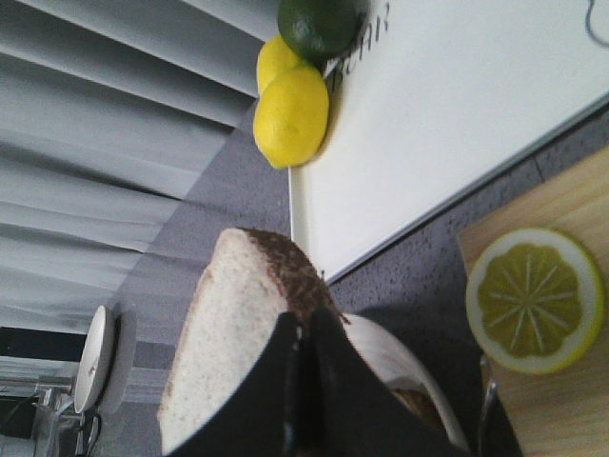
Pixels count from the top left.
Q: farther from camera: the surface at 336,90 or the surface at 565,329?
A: surface at 336,90
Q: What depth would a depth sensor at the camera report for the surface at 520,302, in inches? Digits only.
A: 7.7
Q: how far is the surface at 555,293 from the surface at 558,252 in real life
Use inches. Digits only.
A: 0.6
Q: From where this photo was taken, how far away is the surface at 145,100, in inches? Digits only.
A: 24.5
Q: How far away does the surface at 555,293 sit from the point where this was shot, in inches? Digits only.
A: 7.3
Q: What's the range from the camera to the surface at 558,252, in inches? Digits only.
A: 7.4
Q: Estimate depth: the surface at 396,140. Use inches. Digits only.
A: 12.8
